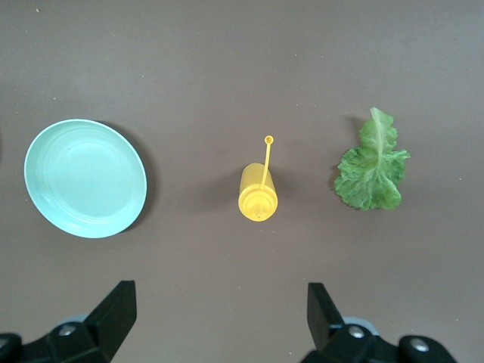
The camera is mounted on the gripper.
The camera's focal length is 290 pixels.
<question>If the robot turned its wrist camera as little as possible so that the mint-green plate located at (85, 173) ended up dead centre, would it turn left or right?</question>
<answer>Left.</answer>
<question>Would the right arm have the shorter reach to the leaf, if arms stood at the photo's left and right edges?</question>
<answer>Yes.</answer>
<question>Facing the camera, which way do I nudge the leaf so it gets nearer the yellow squeeze bottle located at (258, 197), my right or left?</question>
<answer>Right.</answer>
<question>Does a leftward nudge carry the mint-green plate located at (85, 173) away from the centre or toward the centre of the image?</question>
<answer>Away from the centre.</answer>
